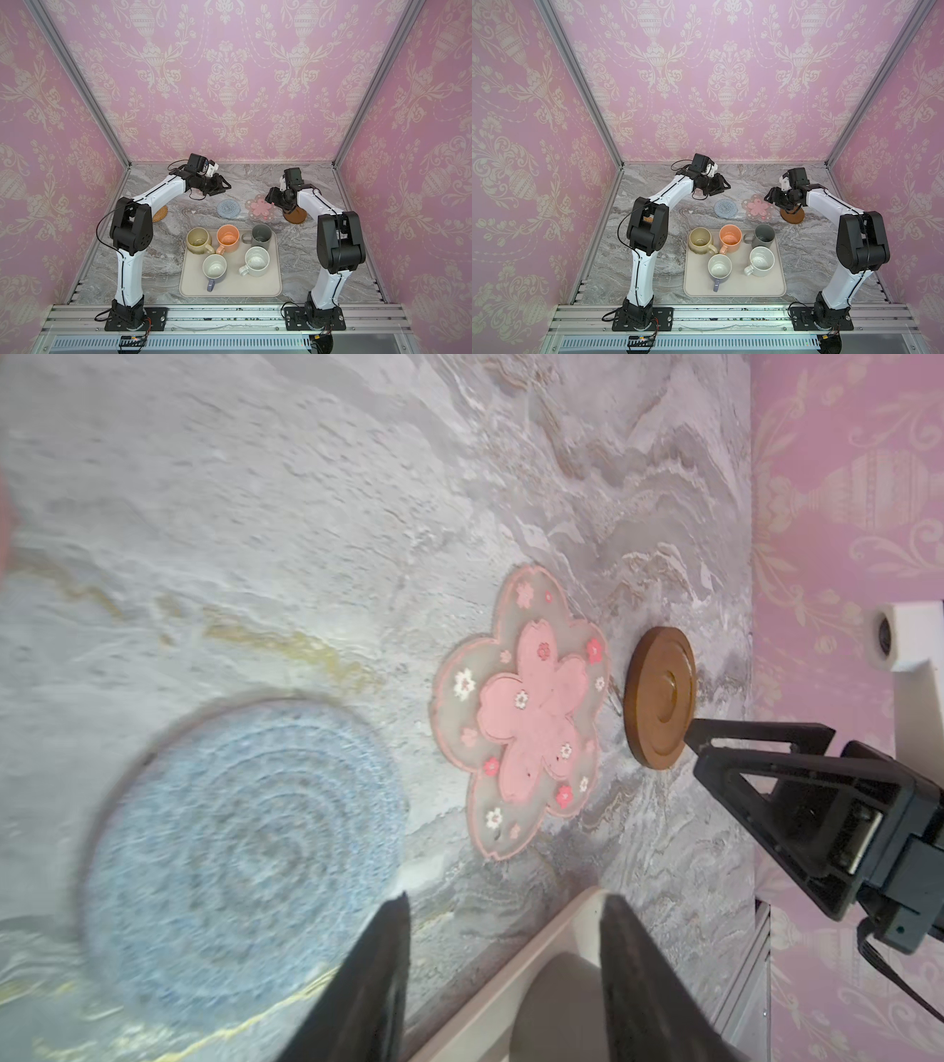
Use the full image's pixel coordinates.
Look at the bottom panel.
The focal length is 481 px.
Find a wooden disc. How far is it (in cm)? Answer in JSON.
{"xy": [659, 695], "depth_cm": 39.5}
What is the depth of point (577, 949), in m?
0.327
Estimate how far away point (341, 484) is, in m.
0.193
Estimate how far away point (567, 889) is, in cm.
32.3
